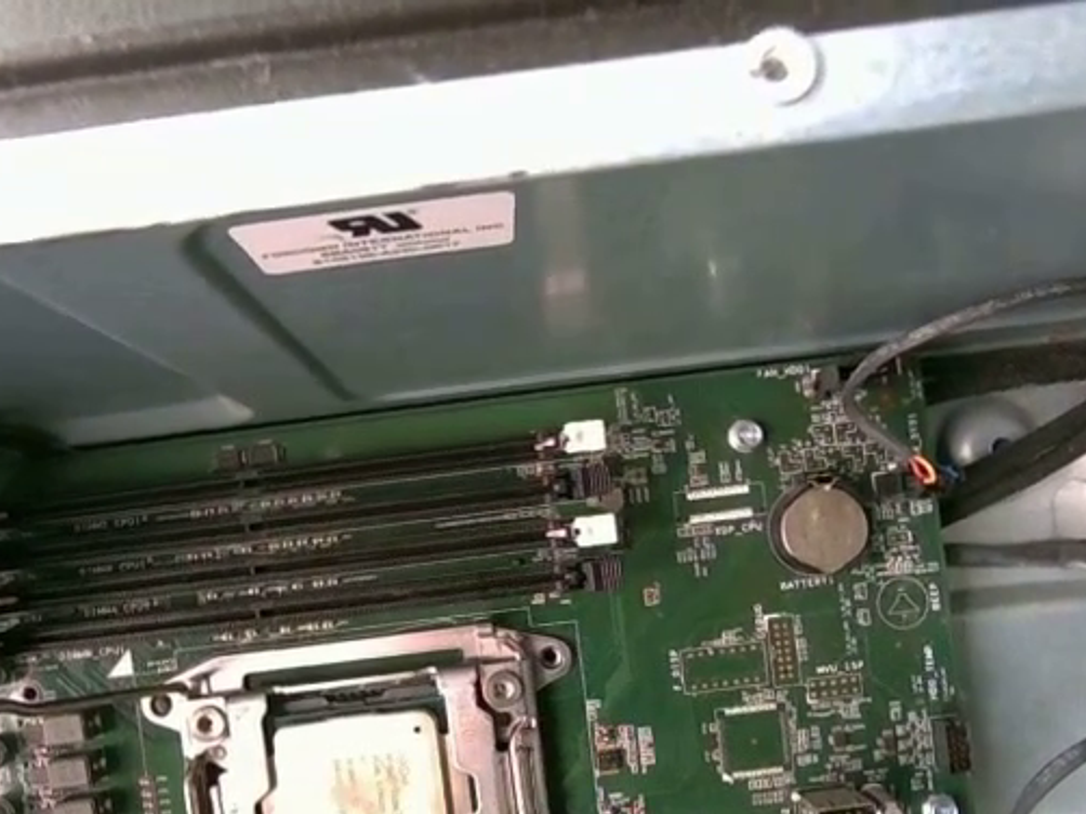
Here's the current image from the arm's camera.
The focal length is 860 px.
Estimate the true distance between the cpu at pixel (x=364, y=804) and the green motherboard at pixel (x=699, y=544). No need to be exact.
Answer: approximately 10 centimetres
How far does the camera sit from the coin battery at pixel (x=823, y=527)? No need to be exact.
Answer: approximately 20 centimetres
Judging by the image, how wide do you think the coin battery at pixel (x=823, y=527) is? No need to be exact.
Answer: approximately 2 centimetres
I want to know how far the white sticker at pixel (x=371, y=230) is from the coin battery at pixel (x=823, y=527). No need to be exact.
Answer: approximately 14 centimetres
